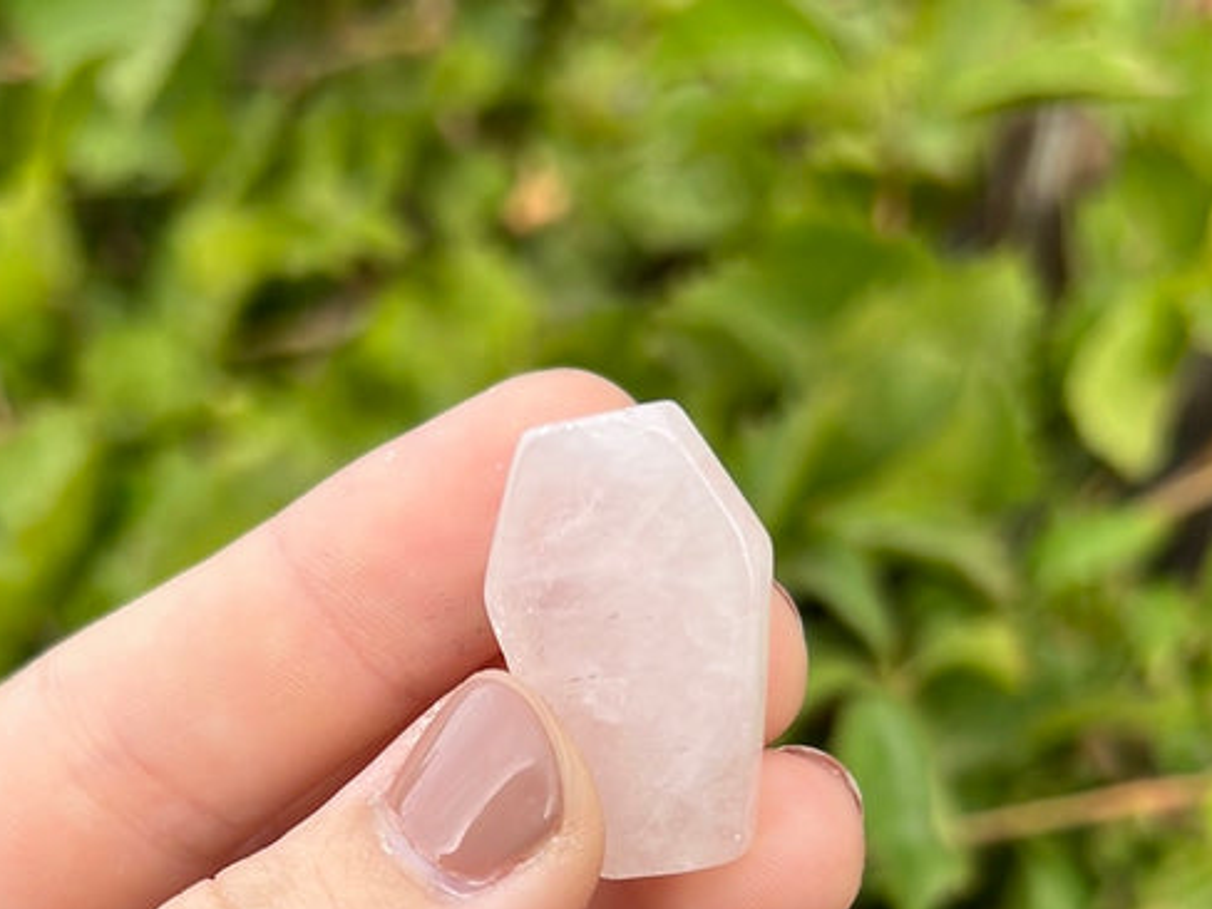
(1) How wide is the coffin-shaped stone near (642, 627) from the gripper's point of view?
Solution: 1.6 cm.
(2) How long would the coffin-shaped stone near (642, 627) be if I held it up to a ruler?
(A) 2.7 cm
(B) 4.4 cm
Solution: (A)
(3) camera to the coffin-shaped stone near (642, 627) distance pls
(A) 26.5 cm
(B) 14.8 cm
Solution: (B)
